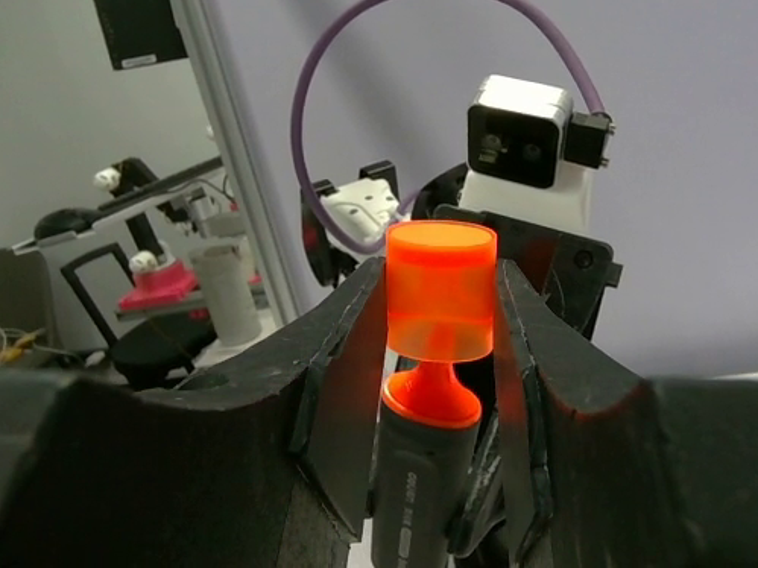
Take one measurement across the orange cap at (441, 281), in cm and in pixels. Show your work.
Physical size ≈ 3.4 cm
Endpoints: (441, 220), (441, 362)
Size in the image = 362 - 220 = 142 px
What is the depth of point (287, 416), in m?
0.062
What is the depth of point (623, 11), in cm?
69.1
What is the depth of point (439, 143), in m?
0.755
